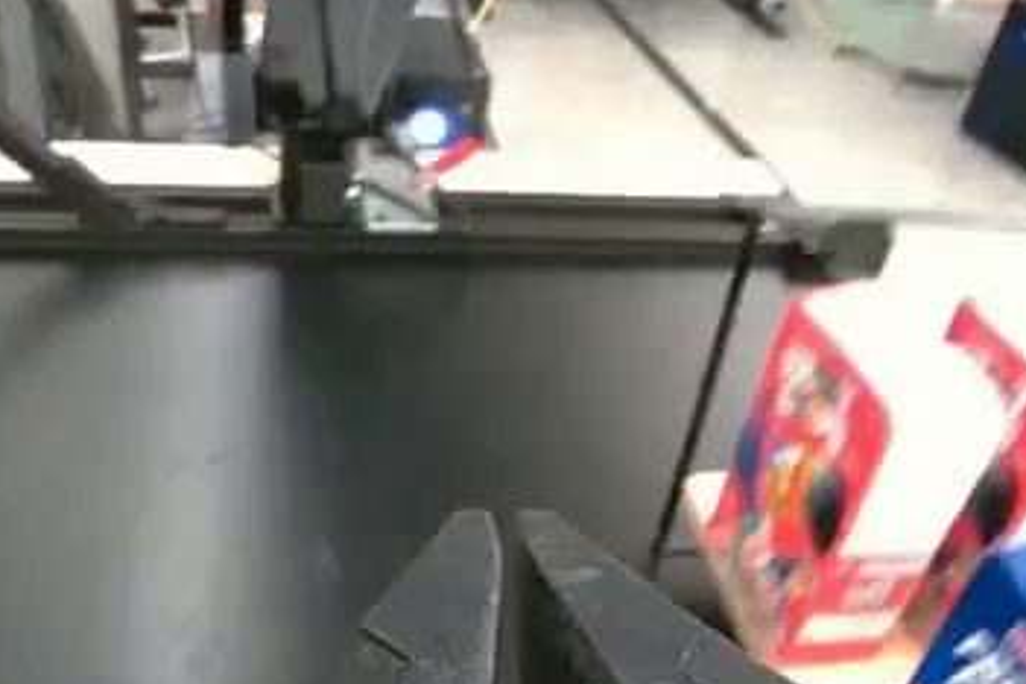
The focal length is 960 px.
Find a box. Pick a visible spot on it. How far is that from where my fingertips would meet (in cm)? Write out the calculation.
Where the fingertips would meet: at (526, 563), depth ≈ 10.9 cm
Box: at (869, 434), depth ≈ 30.0 cm
Ahead = object depth − fingertip depth = 30.0 − 10.9 = 19.1 cm
Right of the fingertips ≈ 12.7 cm
Down from the fingertips ≈ -0.8 cm
Distance = √(ahead² + right² + down²) = √(19.1² + 12.7² + (-0.8)²) = 23.0 cm
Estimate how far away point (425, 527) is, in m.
0.46
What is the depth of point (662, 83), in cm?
358.6
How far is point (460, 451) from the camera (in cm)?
51.3
